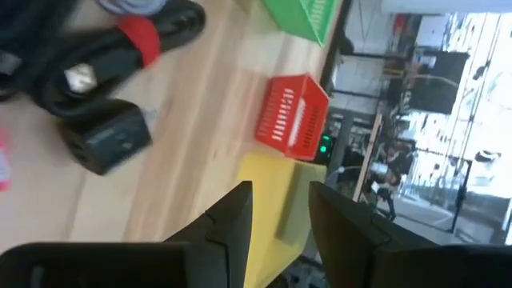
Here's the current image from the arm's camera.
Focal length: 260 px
<question>Is the small black adapter block to the gripper's left or to its right?</question>
<answer>Left</answer>
<question>Seen from my wrist camera, is the small black adapter block above or below my line, and how far?</question>
<answer>7mm up</answer>
<question>how much further forward from the jaw tips to the small black adapter block</question>
<answer>41mm</answer>
